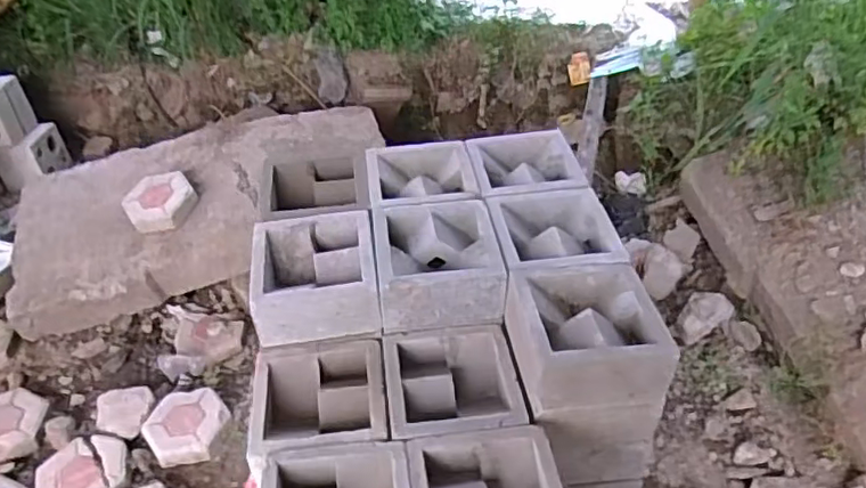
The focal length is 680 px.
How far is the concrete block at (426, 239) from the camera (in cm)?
117.1
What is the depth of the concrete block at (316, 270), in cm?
115.2
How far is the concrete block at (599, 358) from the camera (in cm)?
103.6
